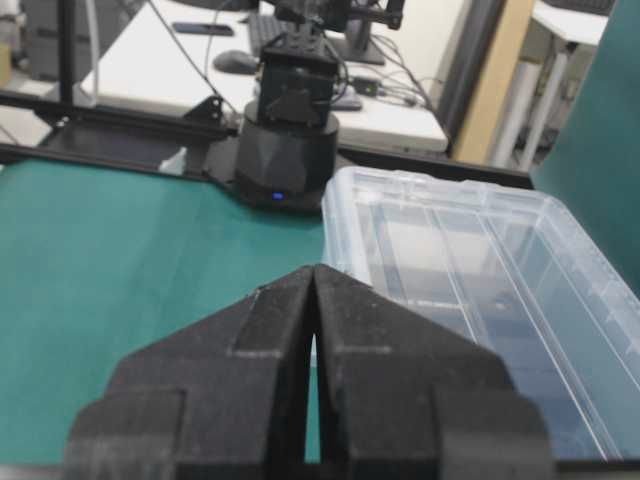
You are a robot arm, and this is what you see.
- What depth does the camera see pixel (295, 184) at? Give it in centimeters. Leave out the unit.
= 78.6
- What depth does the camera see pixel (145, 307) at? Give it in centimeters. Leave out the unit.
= 59.8
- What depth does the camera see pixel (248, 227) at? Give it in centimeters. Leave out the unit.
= 74.4
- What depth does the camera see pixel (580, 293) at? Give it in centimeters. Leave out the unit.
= 45.1
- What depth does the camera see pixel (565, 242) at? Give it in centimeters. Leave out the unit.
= 48.2
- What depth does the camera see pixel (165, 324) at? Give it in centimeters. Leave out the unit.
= 58.1
